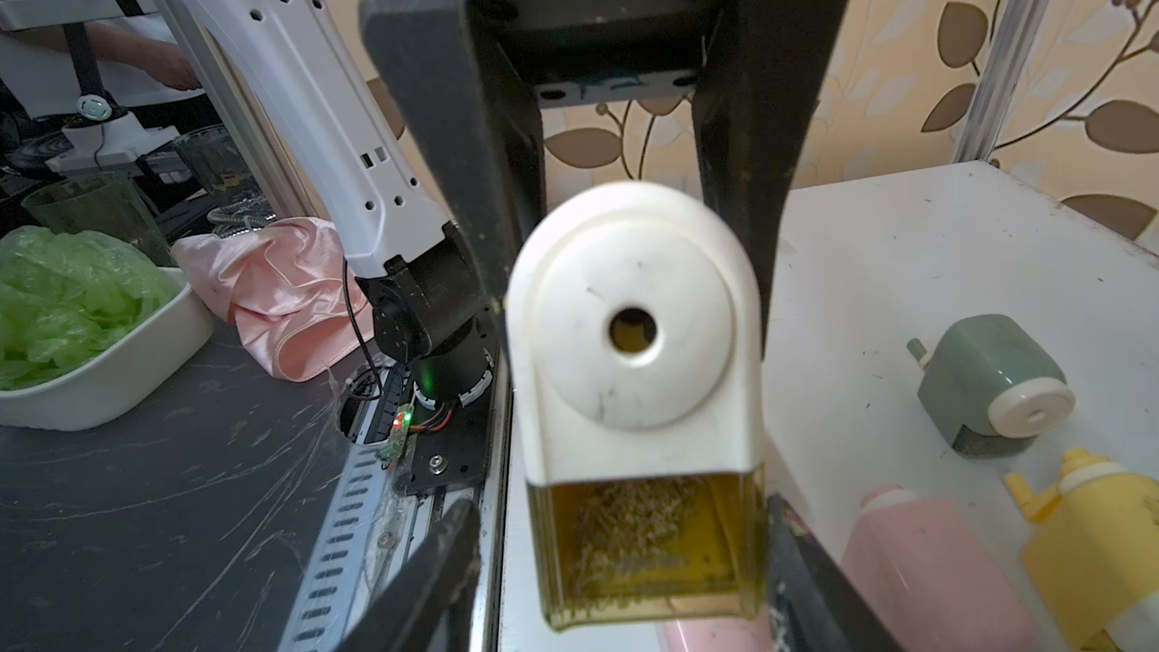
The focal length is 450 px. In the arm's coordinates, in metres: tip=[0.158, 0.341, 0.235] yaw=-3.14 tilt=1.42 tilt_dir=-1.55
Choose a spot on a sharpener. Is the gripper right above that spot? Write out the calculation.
Sharpener: pixel (633, 429)
Spot straight below the gripper: (623, 530)
Error right in the picture ~ 0.004 m
Error up in the picture ~ 0.004 m
Picture right, in the arm's axes = (cos(yaw), sin(yaw)) = (cos(-3.14), sin(-3.14)) = (-1.000, -0.002)
Picture up, in the arm's axes = (-sin(yaw), cos(yaw)) = (0.002, -1.000)
Move = error right * picture right + error up * picture up = 0.004 * (-1.000, -0.002) + 0.004 * (0.002, -1.000) = (-0.004, -0.004) m
New position = tip + move = (0.158, 0.341) + (-0.004, -0.004) = (0.154, 0.337) m
Distance to move = sqrt((-0.004)**2 + (-0.004)**2) = 0.006 m
Lined up (within 0.02 m)? 0.006 < 0.02, so yes
